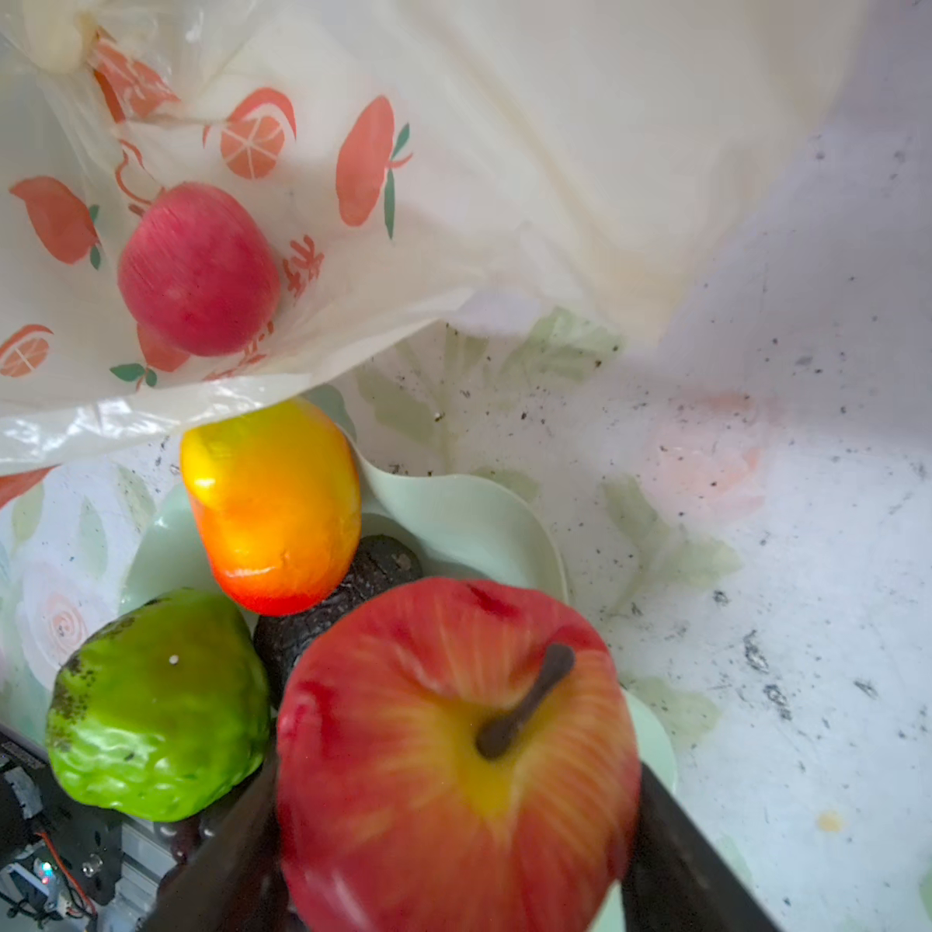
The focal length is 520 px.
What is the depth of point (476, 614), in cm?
8.6
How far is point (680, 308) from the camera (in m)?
0.180
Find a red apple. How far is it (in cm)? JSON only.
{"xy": [463, 768], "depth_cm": 7.4}
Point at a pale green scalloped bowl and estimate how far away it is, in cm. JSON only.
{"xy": [457, 519], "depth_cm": 17.6}
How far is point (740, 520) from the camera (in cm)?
18.2
